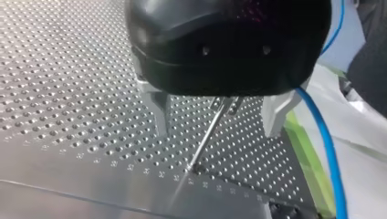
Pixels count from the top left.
* **camera-to-thin upright metal post at (207,137) distance (centimeters):** 34
* **depth to the spot at (350,165) (centimeters):** 54
* **proximity winner the spot at (349,96) vs the spot at (108,201):** spot at (108,201)
* **farther from viewpoint the spot at (376,186) vs the spot at (153,138):** spot at (376,186)
* **the thin upright metal post at (207,137) to the spot at (67,131) dist (centimeters):** 18
